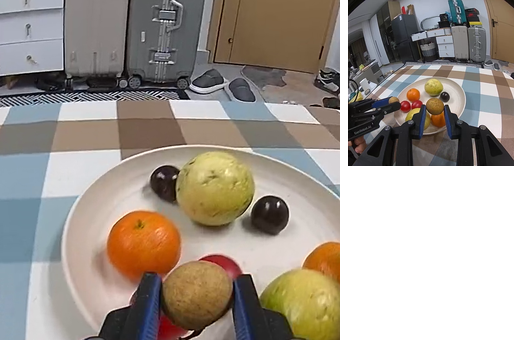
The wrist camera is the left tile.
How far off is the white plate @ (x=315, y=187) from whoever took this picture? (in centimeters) 25.3 centimeters
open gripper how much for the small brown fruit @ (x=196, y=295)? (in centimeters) 2.4 centimeters
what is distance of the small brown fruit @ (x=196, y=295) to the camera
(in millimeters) 108 millimeters
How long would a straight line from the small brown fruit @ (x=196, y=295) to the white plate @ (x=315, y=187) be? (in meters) 0.177 meters
